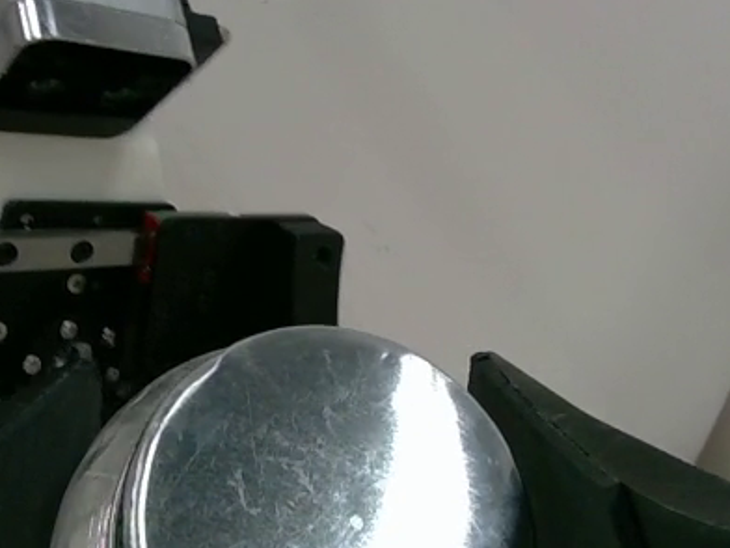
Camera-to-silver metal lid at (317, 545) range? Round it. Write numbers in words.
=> ten centimetres
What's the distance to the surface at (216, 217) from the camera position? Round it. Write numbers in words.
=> twenty centimetres
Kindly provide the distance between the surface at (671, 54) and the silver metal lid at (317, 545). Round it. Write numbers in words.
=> seventy-two centimetres
